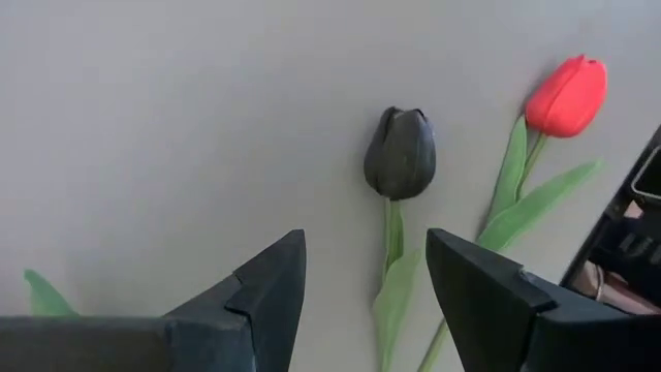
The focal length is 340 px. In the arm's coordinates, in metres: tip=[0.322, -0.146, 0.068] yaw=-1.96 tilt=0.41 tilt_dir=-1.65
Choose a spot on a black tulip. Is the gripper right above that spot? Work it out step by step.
Black tulip: at (399, 153)
Going straight down, the gripper lands at: (304, 199)
Error right in the image: about 0.034 m
Error up in the image: about 0.025 m
Image right, in the arm's axes = (cos(yaw), sin(yaw)) = (cos(-1.96), sin(-1.96)) = (-0.379, -0.925)
Image up, in the arm's axes = (-sin(yaw), cos(yaw)) = (0.925, -0.379)
Move = error right * image right + error up * image up = 0.034 * (-0.379, -0.925) + 0.025 * (0.925, -0.379) = (0.010, -0.041) m
Target = tip + move = (0.322, -0.146) + (0.010, -0.041) = (0.332, -0.187) m
Length of the move = sqrt(0.010^2 + (-0.041)^2) = 0.042 m
Lined up (within 0.02 m)? 0.042 >= 0.02, so no
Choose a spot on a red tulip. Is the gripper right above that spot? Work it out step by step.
Red tulip: at (565, 95)
Going straight down, the gripper lands at: (304, 199)
Error right in the image: about 0.143 m
Error up in the image: about 0.051 m
Image right, in the arm's axes = (cos(yaw), sin(yaw)) = (cos(-1.96), sin(-1.96)) = (-0.379, -0.925)
Image up, in the arm's axes = (-sin(yaw), cos(yaw)) = (0.925, -0.379)
Move = error right * image right + error up * image up = 0.143 * (-0.379, -0.925) + 0.051 * (0.925, -0.379) = (-0.007, -0.152) m
Target = tip + move = (0.322, -0.146) + (-0.007, -0.152) = (0.315, -0.298) m
Length of the move = sqrt((-0.007)^2 + (-0.152)^2) = 0.152 m
Lined up (within 0.02 m)? 0.152 >= 0.02, so no
